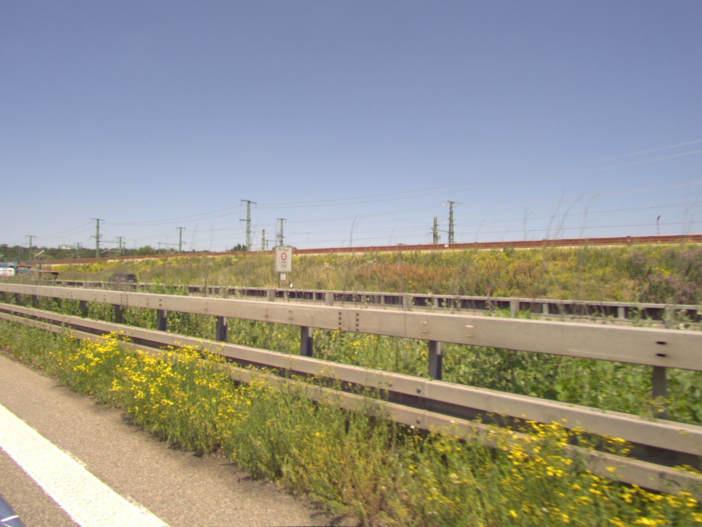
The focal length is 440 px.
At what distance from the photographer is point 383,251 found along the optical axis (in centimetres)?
3913

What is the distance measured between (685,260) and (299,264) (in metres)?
29.2

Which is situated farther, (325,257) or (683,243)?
(325,257)

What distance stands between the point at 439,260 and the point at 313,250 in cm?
1583

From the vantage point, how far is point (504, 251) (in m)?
32.4

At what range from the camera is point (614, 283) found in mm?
22979

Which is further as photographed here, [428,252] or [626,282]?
[428,252]

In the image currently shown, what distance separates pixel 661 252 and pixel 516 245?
915cm

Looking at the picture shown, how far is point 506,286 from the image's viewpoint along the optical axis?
2552 centimetres

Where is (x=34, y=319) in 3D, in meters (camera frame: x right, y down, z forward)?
(-5.51, 0.96, 7.29)

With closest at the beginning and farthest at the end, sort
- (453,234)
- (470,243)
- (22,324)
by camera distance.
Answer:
1. (22,324)
2. (470,243)
3. (453,234)

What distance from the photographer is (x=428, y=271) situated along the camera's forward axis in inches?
1185

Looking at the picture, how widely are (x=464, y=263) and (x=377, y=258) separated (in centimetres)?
825

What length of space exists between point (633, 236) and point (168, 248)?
3118cm

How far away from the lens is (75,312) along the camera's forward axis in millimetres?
6759

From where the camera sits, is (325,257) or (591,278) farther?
(325,257)

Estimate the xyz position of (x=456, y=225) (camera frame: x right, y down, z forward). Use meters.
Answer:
(18.92, -6.69, 80.70)

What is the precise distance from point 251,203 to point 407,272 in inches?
1841

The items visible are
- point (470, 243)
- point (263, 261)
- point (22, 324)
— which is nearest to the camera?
point (22, 324)

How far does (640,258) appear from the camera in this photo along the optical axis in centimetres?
2342

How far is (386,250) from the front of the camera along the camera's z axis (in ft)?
131

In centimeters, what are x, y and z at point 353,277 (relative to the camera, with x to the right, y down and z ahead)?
(17, 103, 3305)

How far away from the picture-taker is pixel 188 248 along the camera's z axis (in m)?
5.07
